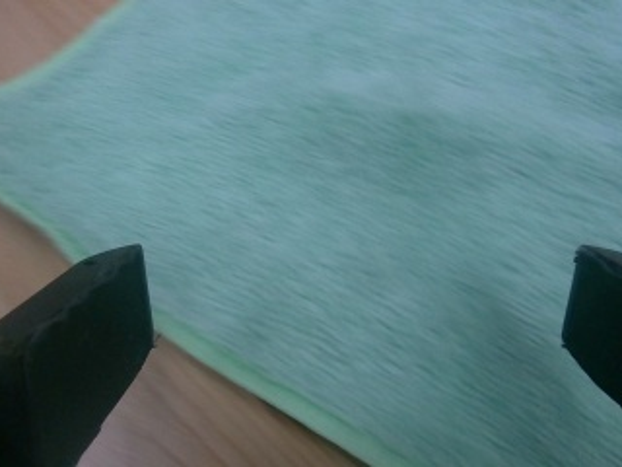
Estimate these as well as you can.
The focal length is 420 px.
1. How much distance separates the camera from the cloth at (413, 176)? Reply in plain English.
The depth of the cloth at (413, 176) is 0.138 metres.
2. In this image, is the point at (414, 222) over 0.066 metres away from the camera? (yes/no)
Yes.
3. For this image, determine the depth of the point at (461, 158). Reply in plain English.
Looking through the camera, the point at (461, 158) is about 0.139 metres away.
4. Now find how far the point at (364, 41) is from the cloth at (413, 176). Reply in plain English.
The real-world distance between the cloth at (413, 176) and the point at (364, 41) is approximately 0.063 metres.
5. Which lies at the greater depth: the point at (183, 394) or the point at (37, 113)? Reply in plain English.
Given the point at (183, 394) and the point at (37, 113), the farther one from the lens is the point at (37, 113).
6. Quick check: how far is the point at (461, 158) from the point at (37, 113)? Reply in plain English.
The point at (461, 158) and the point at (37, 113) are 0.157 metres apart.
